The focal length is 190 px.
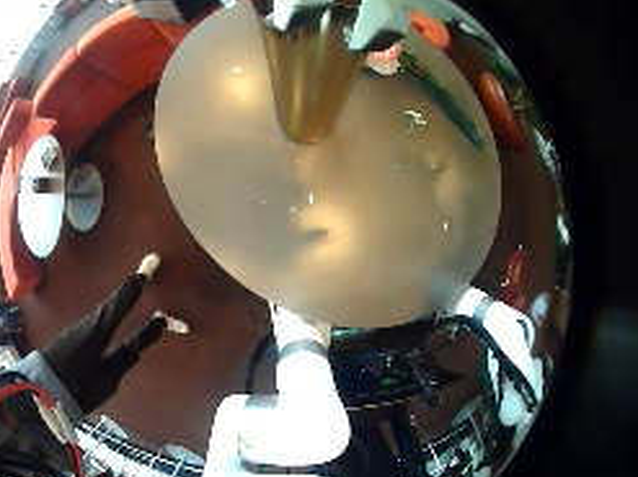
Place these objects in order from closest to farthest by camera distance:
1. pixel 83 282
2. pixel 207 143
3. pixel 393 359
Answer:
pixel 207 143 → pixel 393 359 → pixel 83 282

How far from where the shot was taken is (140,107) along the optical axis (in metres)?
0.862

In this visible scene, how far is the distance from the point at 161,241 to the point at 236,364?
109.0 cm

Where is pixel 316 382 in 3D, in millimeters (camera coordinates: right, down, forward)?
(14, 192, 231)

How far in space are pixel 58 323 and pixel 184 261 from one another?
2.163m

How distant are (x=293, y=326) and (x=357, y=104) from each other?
17.88 inches

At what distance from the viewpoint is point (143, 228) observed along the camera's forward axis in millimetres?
945

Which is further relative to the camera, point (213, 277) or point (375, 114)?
point (213, 277)

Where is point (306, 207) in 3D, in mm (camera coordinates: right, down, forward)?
(-21, -55, 352)

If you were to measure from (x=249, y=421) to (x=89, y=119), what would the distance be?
71.59 inches

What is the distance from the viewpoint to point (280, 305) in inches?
14.22

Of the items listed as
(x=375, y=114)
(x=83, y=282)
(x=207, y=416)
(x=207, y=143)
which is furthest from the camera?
(x=207, y=416)

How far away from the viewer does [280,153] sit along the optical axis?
0.335m

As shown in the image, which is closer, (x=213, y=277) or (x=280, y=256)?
(x=280, y=256)

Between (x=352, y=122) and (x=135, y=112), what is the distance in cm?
161.1

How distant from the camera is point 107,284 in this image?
87.5cm

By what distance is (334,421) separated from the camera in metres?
0.171

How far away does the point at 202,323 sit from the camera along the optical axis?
1.093 meters

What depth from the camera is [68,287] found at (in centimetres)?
73.4

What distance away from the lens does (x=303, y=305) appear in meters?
0.370

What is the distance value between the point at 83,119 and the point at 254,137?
1.512 meters

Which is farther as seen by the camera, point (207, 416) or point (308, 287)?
point (207, 416)

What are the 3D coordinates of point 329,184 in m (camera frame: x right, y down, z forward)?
(0.022, -0.095, 0.356)
